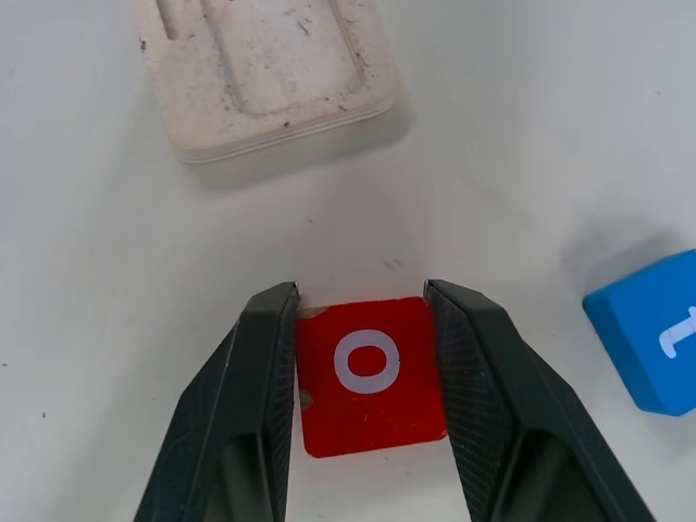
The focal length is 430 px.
Going straight from the surface at (398, 149) to the surface at (227, 76) covers 4.4cm.
The camera is separated from the surface at (398, 149) by 10.8cm.
Looking through the camera, the surface at (679, 499) is about 10.0cm away.
